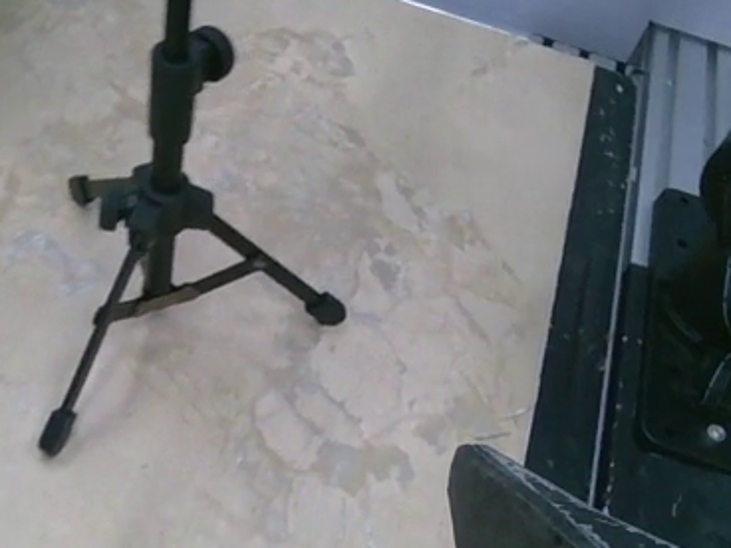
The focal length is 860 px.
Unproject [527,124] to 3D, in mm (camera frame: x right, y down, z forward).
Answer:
(107, -102, 614)

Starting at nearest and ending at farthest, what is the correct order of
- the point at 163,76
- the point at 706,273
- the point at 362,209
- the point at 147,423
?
the point at 163,76 → the point at 147,423 → the point at 706,273 → the point at 362,209

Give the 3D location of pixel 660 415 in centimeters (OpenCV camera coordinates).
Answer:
(14.9, 7.3, 46.1)

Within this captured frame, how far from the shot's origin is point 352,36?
63.7 cm

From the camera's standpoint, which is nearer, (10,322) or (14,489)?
(14,489)

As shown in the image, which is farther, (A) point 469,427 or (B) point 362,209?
(B) point 362,209

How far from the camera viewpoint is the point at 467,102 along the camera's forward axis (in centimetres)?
61.5

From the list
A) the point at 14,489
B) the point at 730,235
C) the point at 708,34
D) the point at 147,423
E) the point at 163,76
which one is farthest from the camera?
the point at 708,34

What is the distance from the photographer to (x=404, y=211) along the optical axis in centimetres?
53.1

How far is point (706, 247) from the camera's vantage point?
0.488 m

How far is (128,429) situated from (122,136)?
0.206 metres

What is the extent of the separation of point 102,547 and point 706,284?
13.17 inches

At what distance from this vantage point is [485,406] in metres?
0.451

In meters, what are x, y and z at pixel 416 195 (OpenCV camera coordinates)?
(0.029, -0.048, 0.543)

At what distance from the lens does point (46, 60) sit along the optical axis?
1.795 ft

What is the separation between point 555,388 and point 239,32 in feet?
1.085

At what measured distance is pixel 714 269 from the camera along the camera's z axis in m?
0.472

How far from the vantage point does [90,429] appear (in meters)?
0.387

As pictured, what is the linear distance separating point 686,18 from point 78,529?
0.594 metres

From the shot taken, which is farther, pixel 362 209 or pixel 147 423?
pixel 362 209

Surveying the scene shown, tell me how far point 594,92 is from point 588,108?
22mm

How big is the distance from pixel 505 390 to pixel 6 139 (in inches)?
12.65

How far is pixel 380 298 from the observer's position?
18.93 inches
